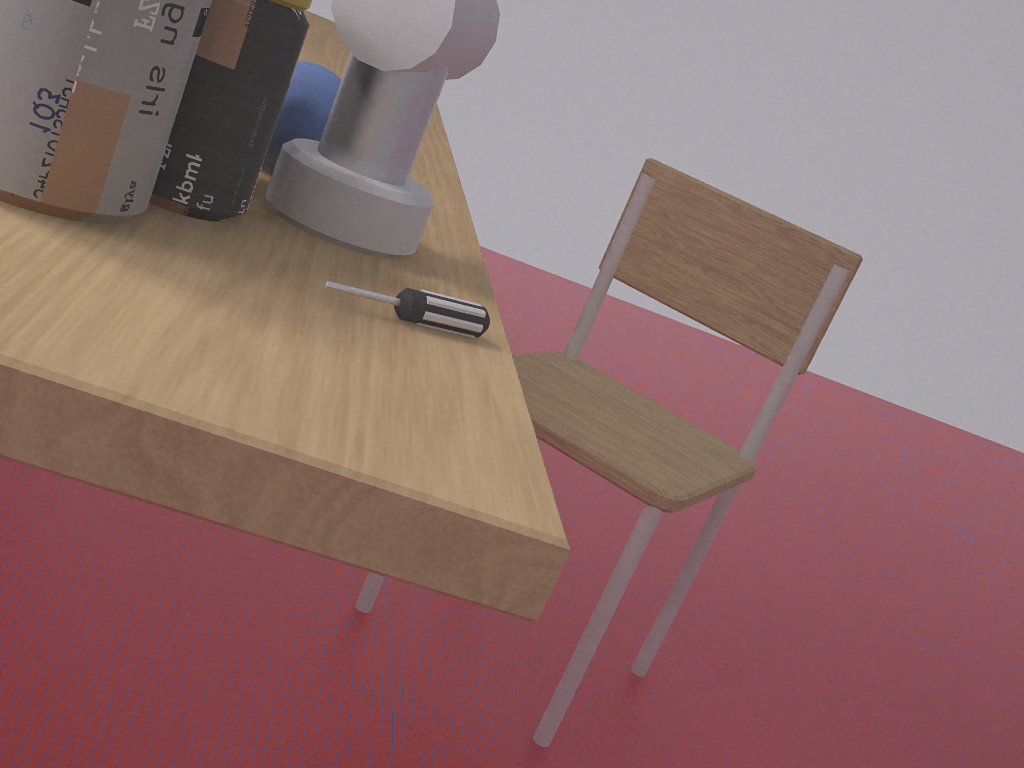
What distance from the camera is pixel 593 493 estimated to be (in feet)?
9.502

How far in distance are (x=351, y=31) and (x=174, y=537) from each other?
1518 millimetres

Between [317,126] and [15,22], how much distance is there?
24.5 centimetres

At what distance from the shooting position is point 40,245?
0.406 metres

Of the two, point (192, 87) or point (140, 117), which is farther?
point (192, 87)

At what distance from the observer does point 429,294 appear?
1.632 ft

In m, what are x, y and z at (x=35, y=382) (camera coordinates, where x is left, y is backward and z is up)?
(0.131, -0.316, 0.000)

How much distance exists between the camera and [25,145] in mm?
422

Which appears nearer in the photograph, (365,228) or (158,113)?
(158,113)

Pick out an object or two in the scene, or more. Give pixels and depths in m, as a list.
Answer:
- screwdriver [429,309]: 0.494 m

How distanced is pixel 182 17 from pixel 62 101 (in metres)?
0.055

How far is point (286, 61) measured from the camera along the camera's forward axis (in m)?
0.505

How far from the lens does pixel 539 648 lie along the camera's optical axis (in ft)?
6.782

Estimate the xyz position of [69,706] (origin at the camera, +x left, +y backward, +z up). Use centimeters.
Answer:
(55.9, -145.9, -40.7)

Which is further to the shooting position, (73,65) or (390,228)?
(390,228)

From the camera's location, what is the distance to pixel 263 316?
43.0 cm

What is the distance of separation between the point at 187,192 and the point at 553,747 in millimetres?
1462

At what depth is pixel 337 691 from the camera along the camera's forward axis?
1.711m
